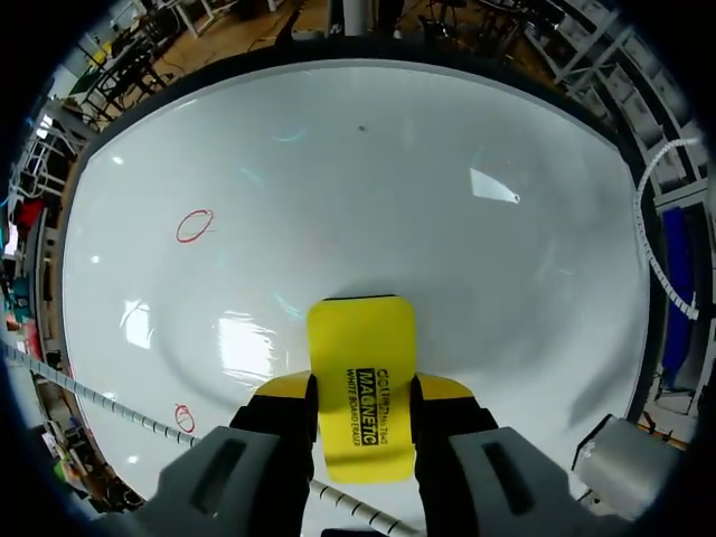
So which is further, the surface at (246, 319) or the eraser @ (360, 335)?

I'd go with the surface at (246, 319).

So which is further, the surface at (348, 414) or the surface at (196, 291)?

I'd go with the surface at (196, 291).

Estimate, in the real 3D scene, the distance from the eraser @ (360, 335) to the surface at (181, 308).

The distance is about 5.2 inches.

